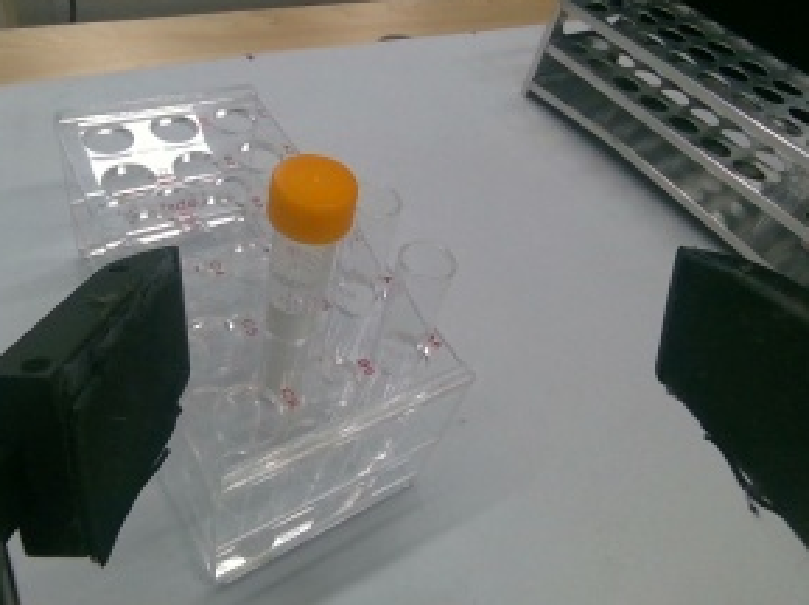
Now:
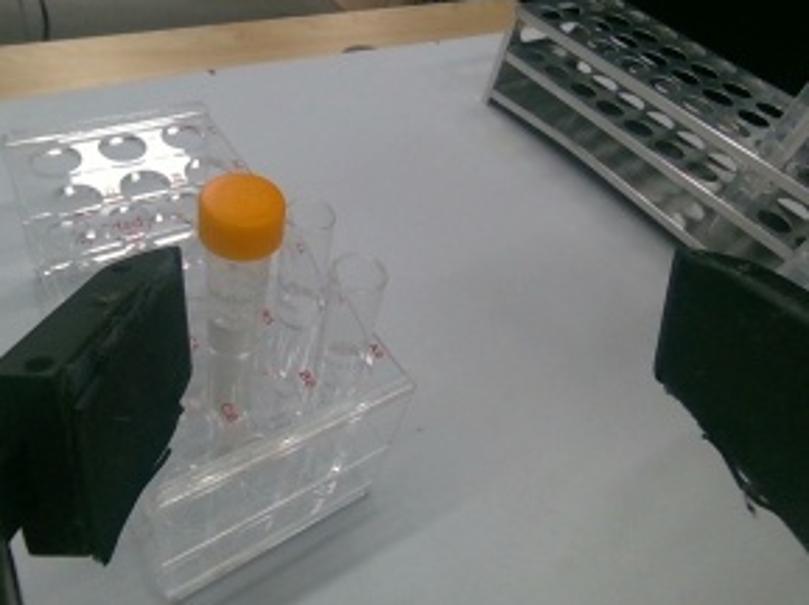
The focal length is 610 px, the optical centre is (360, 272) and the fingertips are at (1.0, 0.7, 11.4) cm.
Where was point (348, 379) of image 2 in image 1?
[406, 369]
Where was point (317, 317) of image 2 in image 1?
[374, 305]
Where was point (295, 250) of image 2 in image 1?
[352, 237]
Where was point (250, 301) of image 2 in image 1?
[312, 285]
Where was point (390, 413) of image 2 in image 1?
[445, 404]
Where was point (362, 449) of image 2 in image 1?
[411, 440]
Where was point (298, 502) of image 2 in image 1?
[347, 491]
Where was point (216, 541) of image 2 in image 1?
[267, 527]
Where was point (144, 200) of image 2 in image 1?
[197, 181]
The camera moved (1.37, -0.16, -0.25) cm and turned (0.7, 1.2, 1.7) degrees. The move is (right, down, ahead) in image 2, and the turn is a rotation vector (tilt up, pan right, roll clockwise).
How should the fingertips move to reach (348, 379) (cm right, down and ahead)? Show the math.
In image 1: (406, 369)
Lens distortion: small
Corrected for the turn = (406, 369) rotated by (-0.7, -1.2, -1.7) degrees = (396, 375)
Shift in x = 396 - 348 = 48 px
Pixels from centre = 396 - 360 = 36 px
Depth = (focal length × move right - pixels from centre × move ahead) / shift = (610 × 1.37 - 36 × (-0.25)) / 48 = (835.7 - (-9)) / 48 = 844.7 / 48 = 17.6 cm
Right of the camera = (x - centre x) × depth / focal length = (348 - 360) × 17.6 / 610 = -0.3 cm
Down from the camera = (y - centre y) × depth / focal length = (379 - 272) × 17.6 / 610 = 3.1 cm
Offset = (right, down, depth) - fingertips = (-0.3, 3.1, 17.6) - (1.0, 0.7, 11.4) = (-1.3, 2.4, 6.2) cm
Between the fingers? no
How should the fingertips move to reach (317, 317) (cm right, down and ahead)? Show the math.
In image 1: (374, 305)
Lens distortion: small
Corrected for the turn = (374, 305) rotated by (-0.7, -1.2, -1.7) degrees = (362, 312)
Shift in x = 362 - 317 = 45 px
Pixels from centre = 362 - 360 = 2 px
Depth = (focal length × move right - pixels from centre × move ahead) / shift = (610 × 1.37 - 2 × (-0.25)) / 45 = (835.7 - (-0.5)) / 45 = 836.2 / 45 = 18.6 cm
Right of the camera = (x - centre x) × depth / focal length = (317 - 360) × 18.6 / 610 = -1.3 cm
Down from the camera = (y - centre y) × depth / focal length = (317 - 272) × 18.6 / 610 = 1.4 cm
Offset = (right, down, depth) - fingertips = (-1.3, 1.4, 18.6) - (1.0, 0.7, 11.4) = (-2.3, 0.7, 7.2) cm
Between the fingers? no
